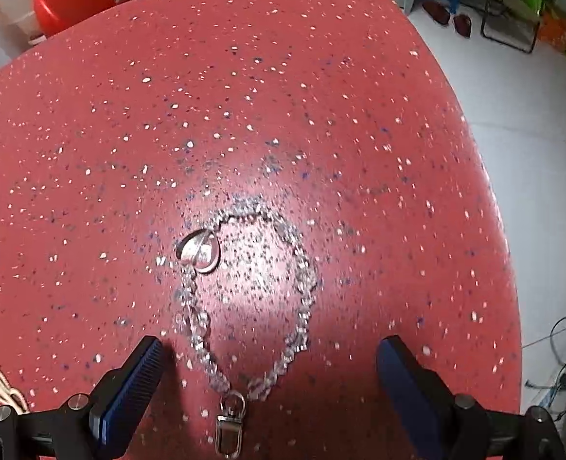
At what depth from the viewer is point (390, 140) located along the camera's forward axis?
0.488ft

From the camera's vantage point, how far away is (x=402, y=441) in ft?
0.34

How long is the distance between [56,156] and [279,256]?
0.16 meters

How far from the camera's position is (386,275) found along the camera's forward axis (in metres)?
0.13

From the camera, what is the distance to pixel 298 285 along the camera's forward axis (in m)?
0.12

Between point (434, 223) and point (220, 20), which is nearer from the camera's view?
point (434, 223)

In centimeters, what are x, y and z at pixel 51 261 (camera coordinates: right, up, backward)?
(-12.6, -1.4, -12.8)

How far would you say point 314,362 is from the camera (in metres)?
0.11

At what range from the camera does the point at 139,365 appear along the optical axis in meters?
0.09

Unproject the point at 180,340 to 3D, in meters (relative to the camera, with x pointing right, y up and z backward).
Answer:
(-0.044, -0.047, -0.117)

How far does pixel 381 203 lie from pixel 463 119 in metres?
0.09

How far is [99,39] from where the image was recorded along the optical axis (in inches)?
7.55

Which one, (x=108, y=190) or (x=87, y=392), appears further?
(x=108, y=190)

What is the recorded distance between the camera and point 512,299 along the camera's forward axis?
12.2 cm

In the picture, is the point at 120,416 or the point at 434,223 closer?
the point at 120,416

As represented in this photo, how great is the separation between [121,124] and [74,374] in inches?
5.61

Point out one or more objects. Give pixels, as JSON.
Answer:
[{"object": "bead chain", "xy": [250, 302]}]

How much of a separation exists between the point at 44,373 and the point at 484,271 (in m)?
0.24
